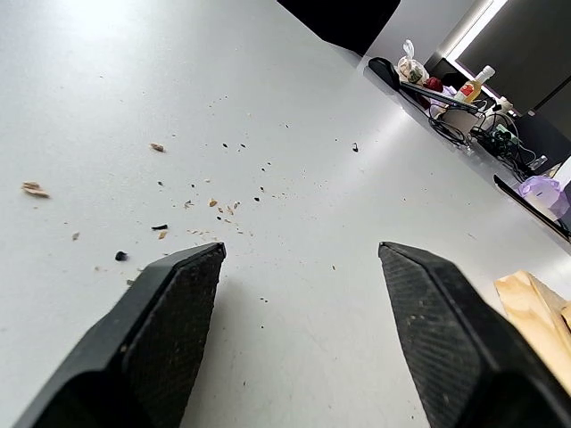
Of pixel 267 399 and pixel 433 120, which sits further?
pixel 433 120

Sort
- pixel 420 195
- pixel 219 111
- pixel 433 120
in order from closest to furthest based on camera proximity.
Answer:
pixel 219 111
pixel 420 195
pixel 433 120

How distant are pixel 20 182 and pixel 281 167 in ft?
0.365

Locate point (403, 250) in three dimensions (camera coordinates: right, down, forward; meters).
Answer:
(0.035, 0.006, 0.086)

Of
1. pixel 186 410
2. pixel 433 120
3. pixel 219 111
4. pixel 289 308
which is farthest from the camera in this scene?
pixel 433 120

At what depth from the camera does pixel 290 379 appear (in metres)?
0.084

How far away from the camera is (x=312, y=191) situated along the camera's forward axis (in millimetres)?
162

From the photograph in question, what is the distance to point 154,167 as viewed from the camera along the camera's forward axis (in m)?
0.112

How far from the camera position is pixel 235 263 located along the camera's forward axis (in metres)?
0.104

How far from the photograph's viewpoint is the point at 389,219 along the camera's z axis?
18.9 cm

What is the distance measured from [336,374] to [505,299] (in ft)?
0.584

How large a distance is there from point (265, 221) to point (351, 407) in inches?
3.12

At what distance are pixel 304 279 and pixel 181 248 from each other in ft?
0.166

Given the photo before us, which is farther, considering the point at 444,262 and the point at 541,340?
the point at 541,340

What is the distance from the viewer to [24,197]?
8.0 centimetres

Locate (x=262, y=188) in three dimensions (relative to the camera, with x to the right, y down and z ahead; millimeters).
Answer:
(-17, -23, 139)

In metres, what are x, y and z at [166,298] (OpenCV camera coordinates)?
(-0.030, 0.015, 0.063)

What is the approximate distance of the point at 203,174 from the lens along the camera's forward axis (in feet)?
0.407

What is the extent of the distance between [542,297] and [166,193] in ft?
0.789

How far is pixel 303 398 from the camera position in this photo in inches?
3.24

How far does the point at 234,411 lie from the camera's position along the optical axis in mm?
72

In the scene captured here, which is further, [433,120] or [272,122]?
[433,120]

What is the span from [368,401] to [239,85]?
0.207 metres
